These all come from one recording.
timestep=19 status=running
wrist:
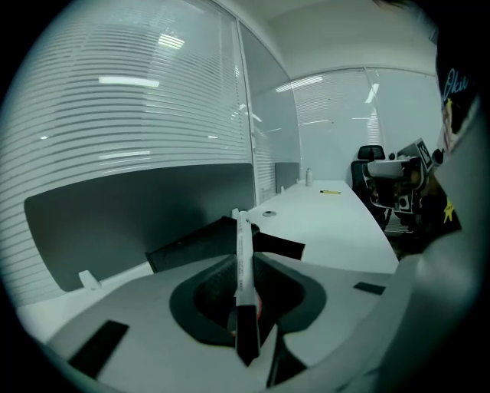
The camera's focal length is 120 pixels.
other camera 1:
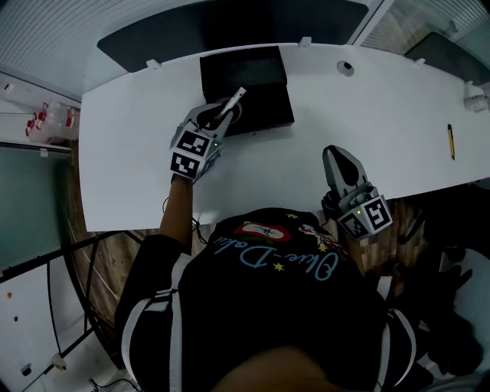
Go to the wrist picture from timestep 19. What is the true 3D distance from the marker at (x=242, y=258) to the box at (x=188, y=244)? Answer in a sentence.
A straight line from the marker at (x=242, y=258) to the box at (x=188, y=244) would be 0.186 metres long.

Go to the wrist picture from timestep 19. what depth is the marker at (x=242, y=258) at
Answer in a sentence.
Measured from the camera, the marker at (x=242, y=258) is 0.104 metres away.

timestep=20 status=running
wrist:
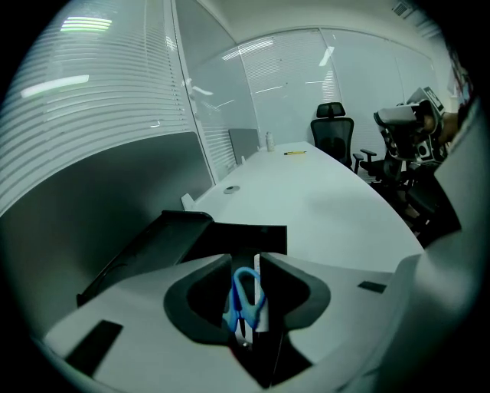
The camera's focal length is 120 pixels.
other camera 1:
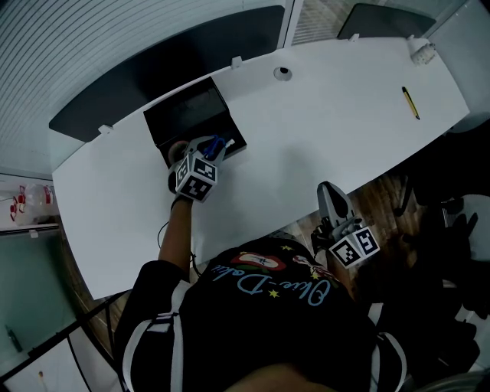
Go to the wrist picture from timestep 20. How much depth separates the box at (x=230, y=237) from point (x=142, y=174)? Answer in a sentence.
Point (x=142, y=174) is more remote from the camera than the box at (x=230, y=237) by 0.041 metres.

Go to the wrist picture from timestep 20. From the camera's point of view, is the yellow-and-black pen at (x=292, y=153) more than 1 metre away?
No.

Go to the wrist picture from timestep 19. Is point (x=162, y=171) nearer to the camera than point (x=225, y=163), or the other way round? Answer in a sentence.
Between point (x=162, y=171) and point (x=225, y=163), the nearer to the camera turns out to be point (x=162, y=171).

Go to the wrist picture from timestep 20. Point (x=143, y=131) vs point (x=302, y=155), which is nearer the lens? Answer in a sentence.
Between point (x=302, y=155) and point (x=143, y=131), the nearer to the camera turns out to be point (x=143, y=131).

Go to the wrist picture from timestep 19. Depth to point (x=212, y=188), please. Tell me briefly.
The distance from the camera to point (x=212, y=188) is 0.385 metres.

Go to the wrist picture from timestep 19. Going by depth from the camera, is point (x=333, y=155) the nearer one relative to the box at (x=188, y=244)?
No.

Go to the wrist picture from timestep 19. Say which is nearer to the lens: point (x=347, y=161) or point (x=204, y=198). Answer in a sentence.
Between point (x=347, y=161) and point (x=204, y=198), the one more in the foreground is point (x=204, y=198).

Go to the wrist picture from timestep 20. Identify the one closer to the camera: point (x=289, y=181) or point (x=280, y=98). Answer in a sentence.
In the comparison between point (x=289, y=181) and point (x=280, y=98), the closer to the camera is point (x=289, y=181).

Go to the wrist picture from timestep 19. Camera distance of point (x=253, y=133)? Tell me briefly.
Point (x=253, y=133) has a depth from the camera of 0.594 metres.

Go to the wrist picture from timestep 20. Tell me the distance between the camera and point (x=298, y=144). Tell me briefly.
Point (x=298, y=144) appears at a camera distance of 1.140 metres.

